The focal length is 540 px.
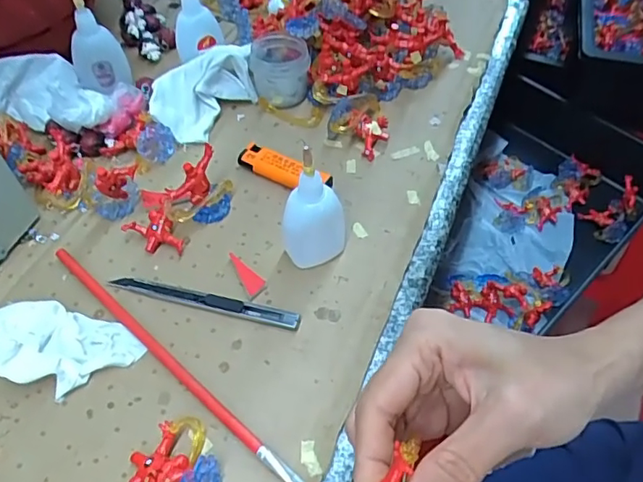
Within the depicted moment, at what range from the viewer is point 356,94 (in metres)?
0.484

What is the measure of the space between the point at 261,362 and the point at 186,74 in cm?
30.1

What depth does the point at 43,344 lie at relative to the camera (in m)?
0.350

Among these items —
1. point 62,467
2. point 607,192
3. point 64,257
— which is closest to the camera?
point 62,467

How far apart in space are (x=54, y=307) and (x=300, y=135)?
249mm

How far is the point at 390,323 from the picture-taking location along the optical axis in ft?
1.232

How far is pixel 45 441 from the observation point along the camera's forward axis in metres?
0.324

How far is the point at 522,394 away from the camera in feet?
0.653

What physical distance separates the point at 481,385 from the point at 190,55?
0.440 m

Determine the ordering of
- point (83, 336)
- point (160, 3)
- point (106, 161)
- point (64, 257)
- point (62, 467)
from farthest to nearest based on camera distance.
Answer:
1. point (160, 3)
2. point (106, 161)
3. point (64, 257)
4. point (83, 336)
5. point (62, 467)

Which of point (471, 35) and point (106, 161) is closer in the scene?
point (106, 161)

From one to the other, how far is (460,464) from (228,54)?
1.349 feet

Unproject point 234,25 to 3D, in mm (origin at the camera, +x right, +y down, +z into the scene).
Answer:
(-95, -237, 595)

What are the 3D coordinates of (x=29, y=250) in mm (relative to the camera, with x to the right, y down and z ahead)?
(-223, 7, 413)

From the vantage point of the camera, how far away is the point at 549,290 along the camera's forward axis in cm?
65.1

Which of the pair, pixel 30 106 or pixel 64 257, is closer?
pixel 64 257

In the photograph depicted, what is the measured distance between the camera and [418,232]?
1.374 feet

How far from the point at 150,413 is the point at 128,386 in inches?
0.98

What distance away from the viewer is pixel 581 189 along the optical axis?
0.761 m

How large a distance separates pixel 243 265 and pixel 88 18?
10.78 inches

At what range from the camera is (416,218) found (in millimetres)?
426

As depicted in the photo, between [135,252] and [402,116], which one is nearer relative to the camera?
[135,252]

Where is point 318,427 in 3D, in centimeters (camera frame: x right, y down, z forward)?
(-0.2, 11.3, 32.8)
